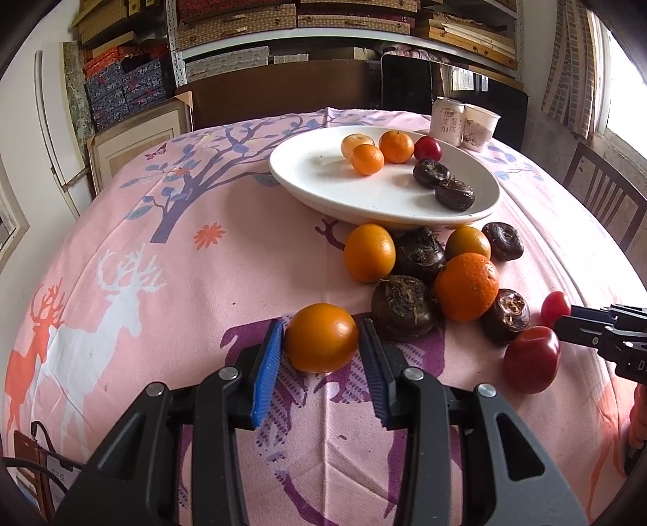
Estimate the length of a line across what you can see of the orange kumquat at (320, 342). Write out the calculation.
True span ≈ 3.5 cm
Edges: (320, 302), (320, 373)
Span in pixels = 373 − 302 = 71 px
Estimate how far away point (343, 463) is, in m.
0.09
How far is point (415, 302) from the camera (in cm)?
13.1
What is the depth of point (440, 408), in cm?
5.8
